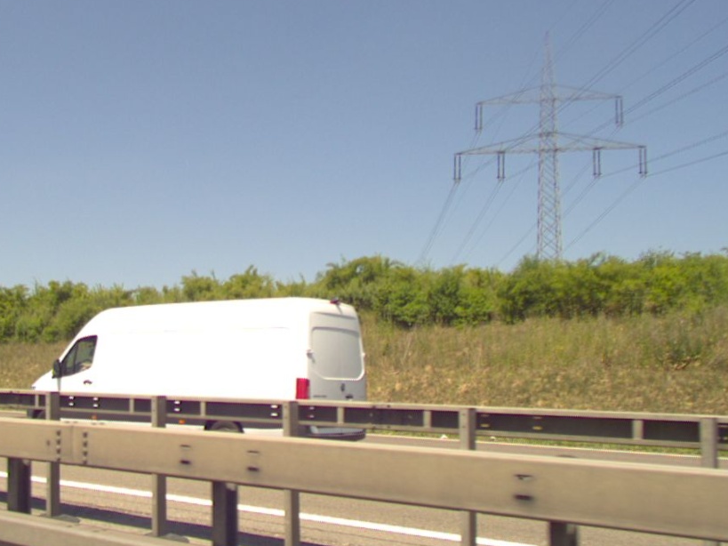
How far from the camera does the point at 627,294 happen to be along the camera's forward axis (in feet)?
102

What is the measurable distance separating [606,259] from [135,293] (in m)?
20.9

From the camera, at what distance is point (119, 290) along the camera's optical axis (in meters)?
45.3

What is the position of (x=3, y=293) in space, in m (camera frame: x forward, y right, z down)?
(47.66, -20.36, 0.98)

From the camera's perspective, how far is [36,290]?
49.2 m

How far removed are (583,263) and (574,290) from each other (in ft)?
3.18

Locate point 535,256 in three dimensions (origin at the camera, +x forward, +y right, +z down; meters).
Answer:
(34.39, 5.93, -0.51)

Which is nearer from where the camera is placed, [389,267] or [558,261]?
[558,261]

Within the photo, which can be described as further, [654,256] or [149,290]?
[149,290]

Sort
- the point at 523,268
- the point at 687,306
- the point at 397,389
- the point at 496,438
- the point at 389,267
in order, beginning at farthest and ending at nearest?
the point at 389,267, the point at 523,268, the point at 687,306, the point at 397,389, the point at 496,438

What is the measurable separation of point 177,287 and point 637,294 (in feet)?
68.6

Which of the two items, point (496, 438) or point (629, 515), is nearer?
point (629, 515)

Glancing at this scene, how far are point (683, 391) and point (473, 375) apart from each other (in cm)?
1673

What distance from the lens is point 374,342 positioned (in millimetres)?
12860

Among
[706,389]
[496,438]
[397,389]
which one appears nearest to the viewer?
[496,438]

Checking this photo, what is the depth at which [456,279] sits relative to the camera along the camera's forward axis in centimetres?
3480

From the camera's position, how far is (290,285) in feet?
128

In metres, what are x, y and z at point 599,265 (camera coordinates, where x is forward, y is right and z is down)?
(33.51, 7.89, -0.17)

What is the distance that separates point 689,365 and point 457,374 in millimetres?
17926

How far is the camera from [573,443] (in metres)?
5.60

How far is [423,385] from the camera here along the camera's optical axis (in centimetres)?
1235

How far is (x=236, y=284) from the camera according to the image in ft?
134

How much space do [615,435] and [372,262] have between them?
3337 cm
